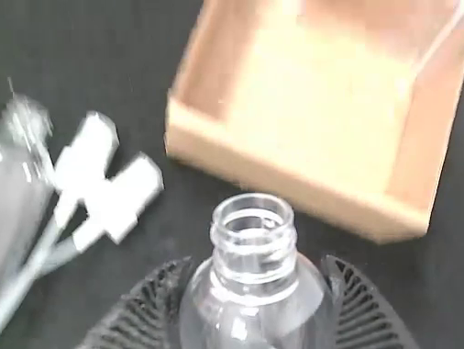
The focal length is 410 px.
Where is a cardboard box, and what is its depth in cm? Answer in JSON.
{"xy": [281, 179], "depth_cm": 23.4}
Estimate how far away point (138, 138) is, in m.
0.25
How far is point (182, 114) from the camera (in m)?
0.21
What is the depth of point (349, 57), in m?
0.29
